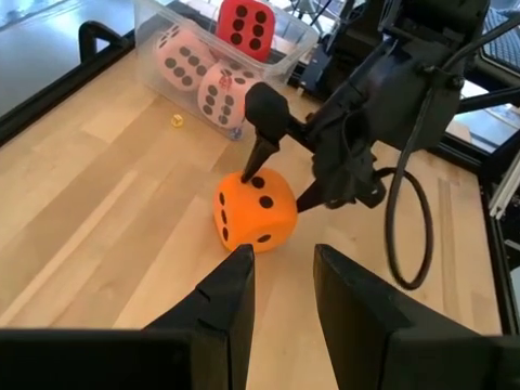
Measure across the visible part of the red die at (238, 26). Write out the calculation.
Physical size ≈ 8.4 cm
Opposite edges: (217, 23), (273, 33)
Apparent size = √((273 − 217)² + (33 − 23)²) = 57 px
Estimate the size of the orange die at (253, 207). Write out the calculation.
Physical size ≈ 8.9 cm
Opposite edges: (250, 180), (260, 252)
Apparent size = √((260 − 250)² + (252 − 180)²) = 73 px
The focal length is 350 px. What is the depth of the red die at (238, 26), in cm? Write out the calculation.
Distance from the camera = focal length × physical size ÷ apparent size = 350 × 8.4 ÷ 57 = 51.6 cm
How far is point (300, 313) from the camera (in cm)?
42.1
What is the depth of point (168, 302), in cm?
38.1
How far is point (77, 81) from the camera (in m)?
0.533
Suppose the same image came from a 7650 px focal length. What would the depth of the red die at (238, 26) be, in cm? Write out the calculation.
Distance from the camera = focal length × physical size ÷ apparent size = 7650 × 8.4 ÷ 57 = 1127.4 cm
